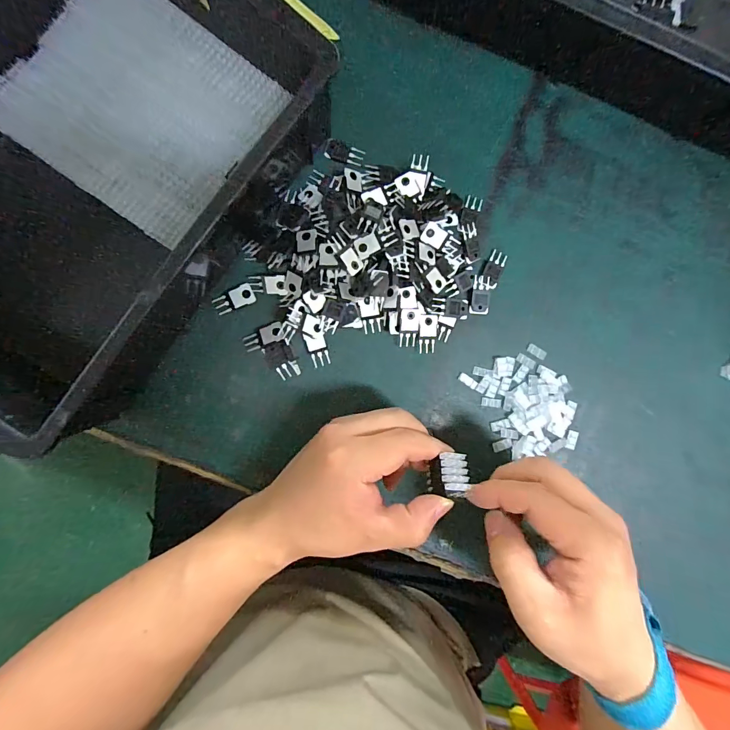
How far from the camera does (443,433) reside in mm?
311

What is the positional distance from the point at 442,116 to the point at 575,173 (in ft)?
0.41

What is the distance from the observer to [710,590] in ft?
2.75

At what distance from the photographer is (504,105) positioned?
1.000 feet

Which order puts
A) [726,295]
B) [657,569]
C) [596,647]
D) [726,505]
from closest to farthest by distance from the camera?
1. [596,647]
2. [726,295]
3. [726,505]
4. [657,569]

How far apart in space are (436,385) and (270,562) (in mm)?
170

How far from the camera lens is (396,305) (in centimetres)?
28.7

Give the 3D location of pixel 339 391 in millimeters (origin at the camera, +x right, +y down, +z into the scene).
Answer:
(-20, 20, 307)

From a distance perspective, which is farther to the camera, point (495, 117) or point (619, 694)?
point (495, 117)

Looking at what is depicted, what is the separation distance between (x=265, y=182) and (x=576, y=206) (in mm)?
260

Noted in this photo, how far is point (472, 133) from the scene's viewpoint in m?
0.31

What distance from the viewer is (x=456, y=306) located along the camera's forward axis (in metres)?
0.30

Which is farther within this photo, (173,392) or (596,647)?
(173,392)

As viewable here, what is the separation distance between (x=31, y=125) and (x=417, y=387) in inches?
12.68

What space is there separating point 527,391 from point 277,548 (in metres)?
0.22

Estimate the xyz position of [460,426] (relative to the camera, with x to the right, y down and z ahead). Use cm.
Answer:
(7.9, 4.9, 31.1)

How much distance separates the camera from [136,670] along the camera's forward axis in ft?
0.81

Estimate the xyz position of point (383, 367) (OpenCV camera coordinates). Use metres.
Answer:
(0.016, 0.000, 0.304)

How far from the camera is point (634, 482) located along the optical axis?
0.89 m

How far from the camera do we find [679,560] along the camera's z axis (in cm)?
87.5

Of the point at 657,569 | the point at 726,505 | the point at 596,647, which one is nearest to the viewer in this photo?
the point at 596,647

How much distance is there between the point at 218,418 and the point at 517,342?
0.25 metres

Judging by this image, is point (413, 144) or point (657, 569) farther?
point (657, 569)
